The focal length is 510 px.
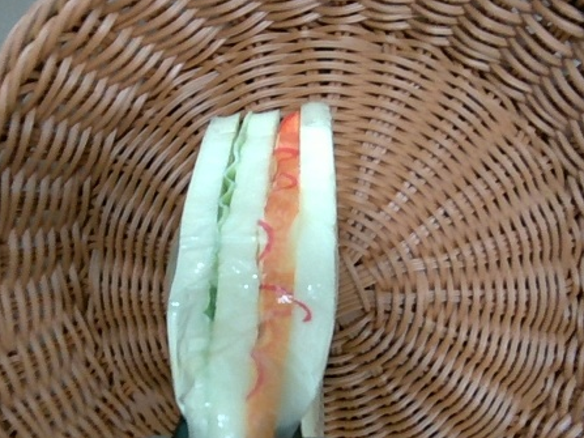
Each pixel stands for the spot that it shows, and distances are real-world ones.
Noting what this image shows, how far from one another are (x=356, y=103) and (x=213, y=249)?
0.10m

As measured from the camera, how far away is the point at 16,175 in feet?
0.64

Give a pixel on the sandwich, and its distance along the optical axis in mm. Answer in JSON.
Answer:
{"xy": [255, 327], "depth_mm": 138}

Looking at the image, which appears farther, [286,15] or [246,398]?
[286,15]

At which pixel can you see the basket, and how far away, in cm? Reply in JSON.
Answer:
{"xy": [490, 259], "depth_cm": 21.0}

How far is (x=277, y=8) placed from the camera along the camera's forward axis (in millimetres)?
202

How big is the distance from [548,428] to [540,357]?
0.03 m

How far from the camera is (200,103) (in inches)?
8.60

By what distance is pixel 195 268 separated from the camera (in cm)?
15.1

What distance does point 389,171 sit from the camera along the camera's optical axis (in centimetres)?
21.4

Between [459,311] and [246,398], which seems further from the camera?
[459,311]

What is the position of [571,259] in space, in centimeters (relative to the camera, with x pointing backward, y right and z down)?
(-21.3, 11.8, 1.7)

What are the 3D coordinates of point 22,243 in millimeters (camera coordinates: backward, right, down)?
(-204, -110, 10)

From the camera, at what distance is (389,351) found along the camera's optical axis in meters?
0.22

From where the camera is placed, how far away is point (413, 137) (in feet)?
0.70

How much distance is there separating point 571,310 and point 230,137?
16.2 centimetres

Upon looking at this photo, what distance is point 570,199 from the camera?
0.693 feet

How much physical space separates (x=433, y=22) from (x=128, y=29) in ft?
0.38

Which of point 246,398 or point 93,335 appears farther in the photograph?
point 93,335
